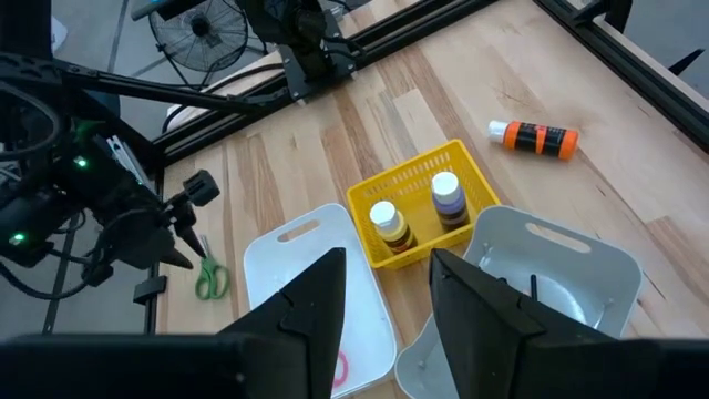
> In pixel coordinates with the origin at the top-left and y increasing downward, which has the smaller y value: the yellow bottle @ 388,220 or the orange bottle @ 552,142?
the orange bottle
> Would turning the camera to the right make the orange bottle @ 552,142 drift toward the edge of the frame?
no
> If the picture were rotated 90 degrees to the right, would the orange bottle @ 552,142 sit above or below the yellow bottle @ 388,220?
below
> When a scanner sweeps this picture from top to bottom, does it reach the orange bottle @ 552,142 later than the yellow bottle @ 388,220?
no
